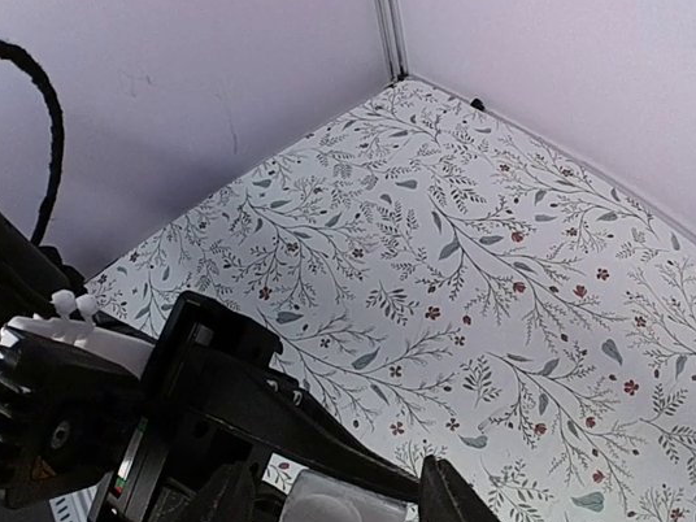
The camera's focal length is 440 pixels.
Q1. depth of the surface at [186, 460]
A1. Close to 13.0 centimetres.

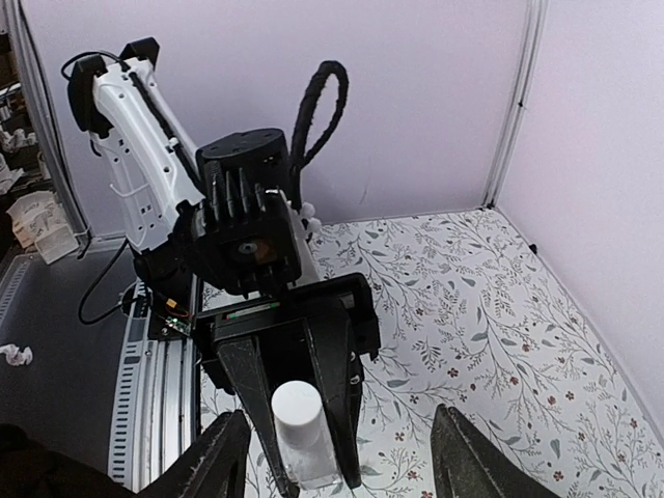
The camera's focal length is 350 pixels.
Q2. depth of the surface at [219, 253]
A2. Close to 12.5 centimetres.

